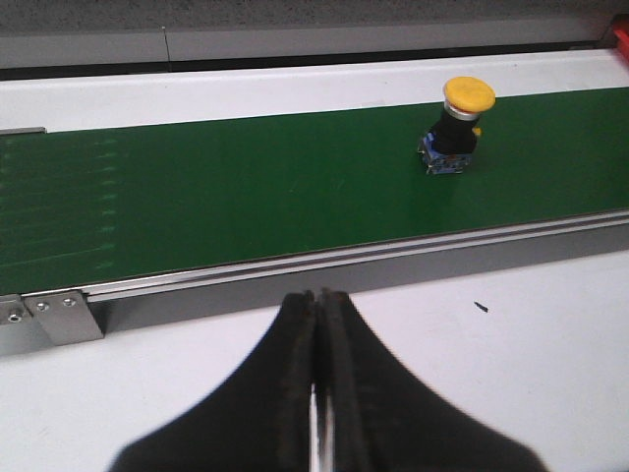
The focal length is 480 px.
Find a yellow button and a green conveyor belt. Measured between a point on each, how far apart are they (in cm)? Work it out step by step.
Yellow button: at (468, 93), depth ~ 35.4 cm
Green conveyor belt: at (101, 206), depth ~ 35.0 cm
Difference in the image plane ~ 27.8 cm
Depth difference = 35.4 - 35.0 = 0.4 cm
Straight-line distance = sqrt(difference in the image plane**2 + depth difference**2) = sqrt(27.8**2 + 0.4**2) = 27.8 cm
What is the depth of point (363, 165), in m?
0.399
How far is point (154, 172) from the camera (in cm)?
37.5
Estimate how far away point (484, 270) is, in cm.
43.0
